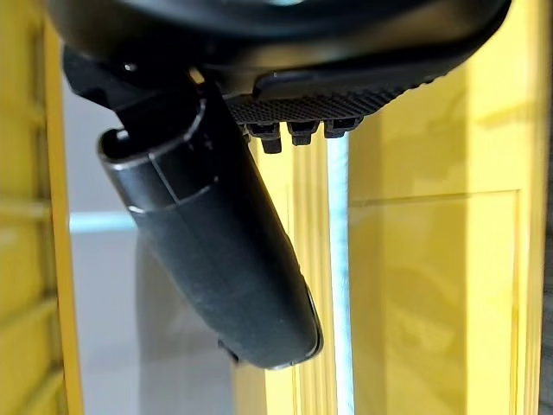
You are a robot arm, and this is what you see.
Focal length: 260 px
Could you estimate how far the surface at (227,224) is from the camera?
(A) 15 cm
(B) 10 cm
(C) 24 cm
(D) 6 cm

D

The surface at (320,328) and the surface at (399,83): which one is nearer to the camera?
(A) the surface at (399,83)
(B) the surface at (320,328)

A

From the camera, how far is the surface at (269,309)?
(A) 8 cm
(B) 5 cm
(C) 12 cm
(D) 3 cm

A

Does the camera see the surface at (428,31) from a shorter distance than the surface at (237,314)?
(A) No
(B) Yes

B

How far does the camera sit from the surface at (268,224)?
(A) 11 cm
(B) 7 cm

B

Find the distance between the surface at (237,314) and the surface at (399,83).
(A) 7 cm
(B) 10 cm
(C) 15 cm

A

